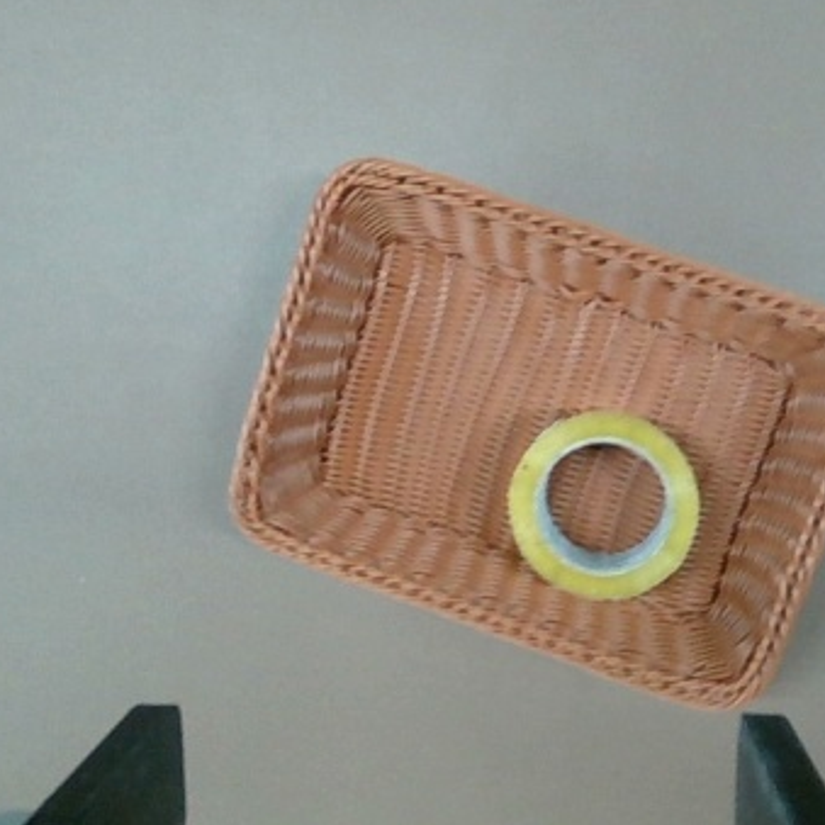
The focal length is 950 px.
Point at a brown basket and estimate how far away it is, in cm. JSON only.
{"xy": [456, 315], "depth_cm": 61.8}
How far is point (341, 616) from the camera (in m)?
0.64
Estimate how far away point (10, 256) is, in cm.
64.3
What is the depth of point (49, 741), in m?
0.67
